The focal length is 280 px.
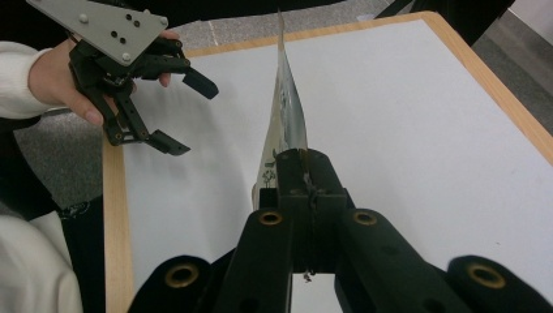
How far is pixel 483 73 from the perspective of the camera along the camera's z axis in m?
0.440

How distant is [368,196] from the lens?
32.2 cm

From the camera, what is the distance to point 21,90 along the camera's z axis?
27.5 centimetres

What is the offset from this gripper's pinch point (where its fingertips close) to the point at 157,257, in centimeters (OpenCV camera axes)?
(-12.8, 9.5, 17.1)

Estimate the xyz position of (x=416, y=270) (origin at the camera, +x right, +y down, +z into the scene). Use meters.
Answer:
(0.027, 0.022, 0.055)

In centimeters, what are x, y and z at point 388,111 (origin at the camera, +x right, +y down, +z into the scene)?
(15.1, -6.0, 38.1)

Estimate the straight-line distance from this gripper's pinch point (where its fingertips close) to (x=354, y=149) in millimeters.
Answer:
254

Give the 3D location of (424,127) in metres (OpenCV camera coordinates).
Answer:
(0.195, -0.038, 0.371)

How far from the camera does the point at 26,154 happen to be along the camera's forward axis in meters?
1.015

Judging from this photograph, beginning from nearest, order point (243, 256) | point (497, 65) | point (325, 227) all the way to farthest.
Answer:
1. point (243, 256)
2. point (325, 227)
3. point (497, 65)

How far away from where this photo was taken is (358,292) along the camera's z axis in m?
0.061

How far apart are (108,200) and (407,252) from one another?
330 millimetres

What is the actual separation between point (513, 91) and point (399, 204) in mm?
1334

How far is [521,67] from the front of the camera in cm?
131.9

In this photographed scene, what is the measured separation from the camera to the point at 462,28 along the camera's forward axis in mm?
1165

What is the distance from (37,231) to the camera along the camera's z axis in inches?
14.05

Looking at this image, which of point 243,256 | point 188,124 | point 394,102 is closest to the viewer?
point 243,256

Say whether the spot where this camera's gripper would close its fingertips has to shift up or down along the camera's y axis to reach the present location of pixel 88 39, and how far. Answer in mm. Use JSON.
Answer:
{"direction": "up", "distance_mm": 98}

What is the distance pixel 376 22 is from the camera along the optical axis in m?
0.468

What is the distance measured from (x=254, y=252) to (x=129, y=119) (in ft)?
0.832

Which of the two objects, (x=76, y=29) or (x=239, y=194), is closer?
(x=76, y=29)

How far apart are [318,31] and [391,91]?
153mm

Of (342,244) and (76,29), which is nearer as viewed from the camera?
(342,244)

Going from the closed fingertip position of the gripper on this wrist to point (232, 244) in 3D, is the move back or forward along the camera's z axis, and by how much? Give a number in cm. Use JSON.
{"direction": "forward", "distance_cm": 17.9}

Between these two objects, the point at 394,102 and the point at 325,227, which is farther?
the point at 394,102

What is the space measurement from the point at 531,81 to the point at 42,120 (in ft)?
6.793

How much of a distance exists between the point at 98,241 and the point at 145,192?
0.459ft
